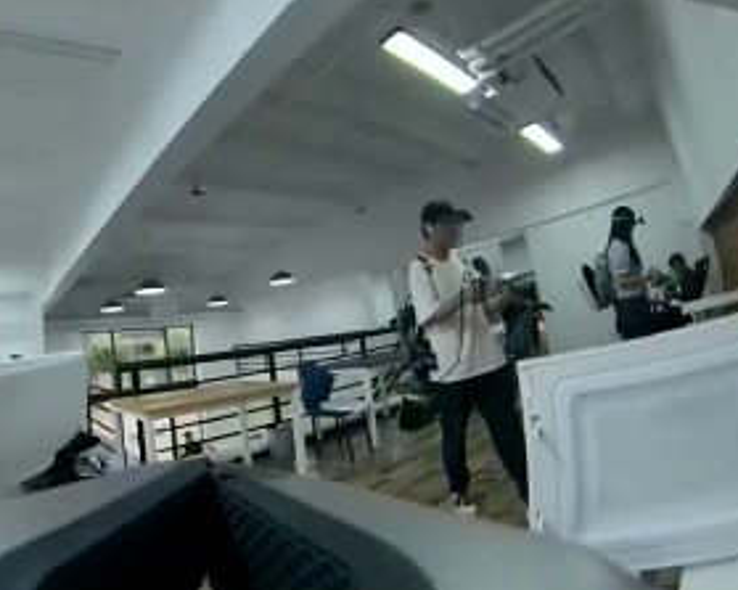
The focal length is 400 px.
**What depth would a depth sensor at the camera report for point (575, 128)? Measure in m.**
4.50 metres.

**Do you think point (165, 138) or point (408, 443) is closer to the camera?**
Point (165, 138).

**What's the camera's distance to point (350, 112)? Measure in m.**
3.74 metres.

